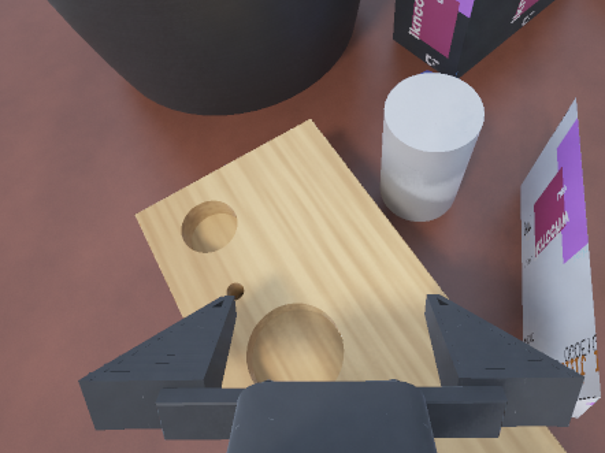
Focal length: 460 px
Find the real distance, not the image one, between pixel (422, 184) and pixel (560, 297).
3.3 inches
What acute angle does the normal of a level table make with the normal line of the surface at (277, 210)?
0 degrees
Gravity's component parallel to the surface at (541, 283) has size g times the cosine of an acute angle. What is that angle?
0 degrees
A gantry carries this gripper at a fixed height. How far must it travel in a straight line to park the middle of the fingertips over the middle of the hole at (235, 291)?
1.9 inches
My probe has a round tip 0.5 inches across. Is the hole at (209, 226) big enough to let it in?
yes
